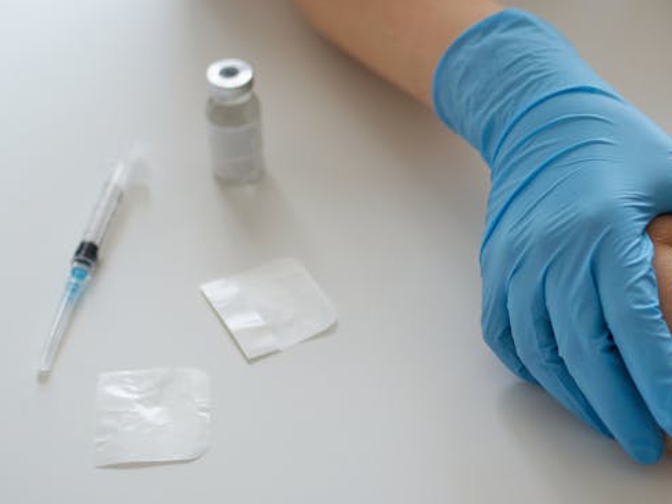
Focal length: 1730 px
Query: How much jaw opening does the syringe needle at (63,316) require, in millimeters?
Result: Best guess: 7 mm.
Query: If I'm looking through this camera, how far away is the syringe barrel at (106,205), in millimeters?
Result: 813 mm, roughly.
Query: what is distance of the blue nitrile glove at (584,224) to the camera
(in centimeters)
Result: Roughly 74 cm.
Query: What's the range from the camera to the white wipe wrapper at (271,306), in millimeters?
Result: About 781 mm.
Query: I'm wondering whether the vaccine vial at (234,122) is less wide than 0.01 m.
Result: No
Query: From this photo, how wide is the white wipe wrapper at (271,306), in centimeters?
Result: roughly 6 cm
